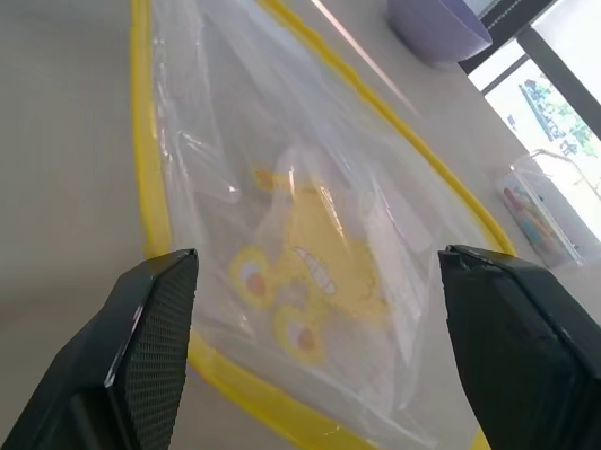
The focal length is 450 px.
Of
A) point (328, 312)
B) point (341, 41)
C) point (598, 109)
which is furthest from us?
point (598, 109)

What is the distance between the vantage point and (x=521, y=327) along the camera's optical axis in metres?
0.07

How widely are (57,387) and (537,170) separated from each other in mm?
449

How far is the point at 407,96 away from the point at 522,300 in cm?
34.7

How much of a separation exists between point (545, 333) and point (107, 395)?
6.2 centimetres

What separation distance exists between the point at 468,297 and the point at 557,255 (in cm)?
34.1

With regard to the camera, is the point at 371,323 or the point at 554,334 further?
the point at 371,323

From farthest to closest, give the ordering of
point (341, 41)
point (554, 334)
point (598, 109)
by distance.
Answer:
point (598, 109) > point (341, 41) > point (554, 334)

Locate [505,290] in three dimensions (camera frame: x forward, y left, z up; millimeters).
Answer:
(74, -34, -11)

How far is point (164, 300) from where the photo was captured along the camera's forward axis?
77 millimetres

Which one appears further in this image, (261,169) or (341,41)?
(341,41)

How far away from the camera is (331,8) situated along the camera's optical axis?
396 mm

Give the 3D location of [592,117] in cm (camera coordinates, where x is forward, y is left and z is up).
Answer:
(70.2, -45.5, 16.7)

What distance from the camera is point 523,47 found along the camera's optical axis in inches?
29.67

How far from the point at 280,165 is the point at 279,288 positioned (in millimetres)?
64

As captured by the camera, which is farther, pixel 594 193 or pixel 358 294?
pixel 594 193

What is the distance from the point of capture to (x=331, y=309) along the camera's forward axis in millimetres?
181

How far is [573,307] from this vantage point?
6.8cm

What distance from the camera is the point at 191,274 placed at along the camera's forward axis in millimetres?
99

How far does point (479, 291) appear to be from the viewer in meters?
0.08

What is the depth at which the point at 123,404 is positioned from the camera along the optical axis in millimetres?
59

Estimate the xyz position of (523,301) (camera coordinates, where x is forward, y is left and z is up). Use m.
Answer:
(0.070, -0.035, -0.012)

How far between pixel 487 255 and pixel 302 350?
0.09 metres
